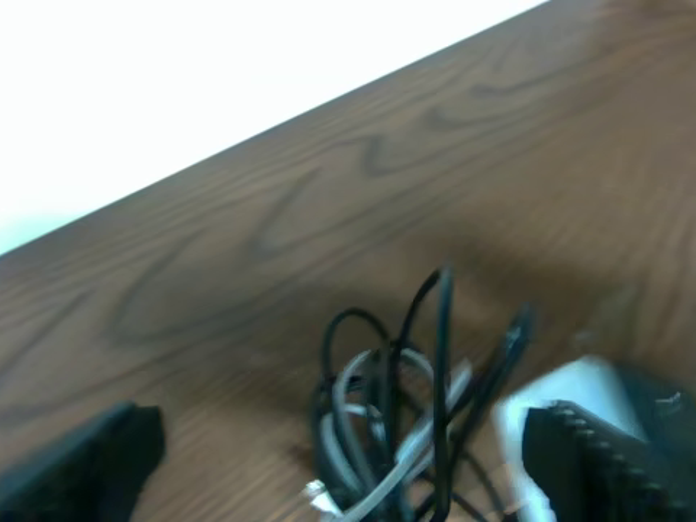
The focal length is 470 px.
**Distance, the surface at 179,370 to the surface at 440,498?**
18.0 centimeters

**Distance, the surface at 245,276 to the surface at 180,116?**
13.4 centimeters

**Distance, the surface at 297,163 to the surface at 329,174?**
3.0 centimeters

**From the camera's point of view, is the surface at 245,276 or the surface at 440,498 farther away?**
the surface at 245,276

